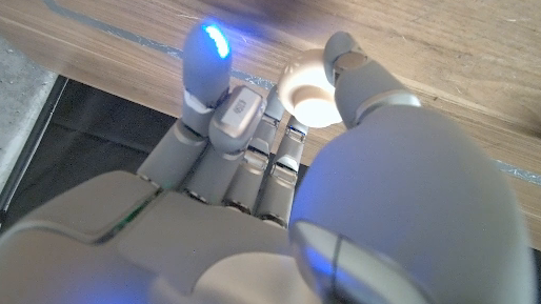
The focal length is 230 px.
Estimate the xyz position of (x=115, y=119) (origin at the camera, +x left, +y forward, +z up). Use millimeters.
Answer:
(368, 521, 71)

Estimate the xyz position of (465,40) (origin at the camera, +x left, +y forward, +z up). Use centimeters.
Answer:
(-13.0, 17.0, 7.0)

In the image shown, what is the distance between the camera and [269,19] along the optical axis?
7.67 inches

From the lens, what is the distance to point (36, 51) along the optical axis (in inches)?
15.41

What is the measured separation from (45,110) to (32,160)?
0.109m

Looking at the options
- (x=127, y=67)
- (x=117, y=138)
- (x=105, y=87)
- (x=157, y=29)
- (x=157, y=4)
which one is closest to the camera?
(x=157, y=4)

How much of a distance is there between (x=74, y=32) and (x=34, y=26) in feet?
0.274

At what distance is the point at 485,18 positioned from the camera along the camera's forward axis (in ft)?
0.504

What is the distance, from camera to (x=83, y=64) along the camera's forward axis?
38.7cm

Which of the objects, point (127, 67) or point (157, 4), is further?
point (127, 67)

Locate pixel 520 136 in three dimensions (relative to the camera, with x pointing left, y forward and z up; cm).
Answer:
(-23.7, 24.6, 1.4)

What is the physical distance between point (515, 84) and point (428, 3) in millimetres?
102

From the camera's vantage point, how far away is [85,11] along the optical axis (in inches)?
9.79

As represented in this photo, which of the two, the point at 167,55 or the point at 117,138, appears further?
the point at 117,138

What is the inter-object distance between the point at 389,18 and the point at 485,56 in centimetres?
7.2

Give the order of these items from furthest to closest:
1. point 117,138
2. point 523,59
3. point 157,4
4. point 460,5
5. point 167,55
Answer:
point 117,138 → point 167,55 → point 157,4 → point 523,59 → point 460,5

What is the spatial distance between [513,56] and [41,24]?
517mm

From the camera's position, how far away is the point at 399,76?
0.215 meters

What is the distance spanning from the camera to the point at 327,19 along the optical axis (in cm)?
18.1

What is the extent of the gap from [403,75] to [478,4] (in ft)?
0.223

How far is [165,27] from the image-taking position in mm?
239

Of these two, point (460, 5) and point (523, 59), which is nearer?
point (460, 5)

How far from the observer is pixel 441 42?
0.175 meters
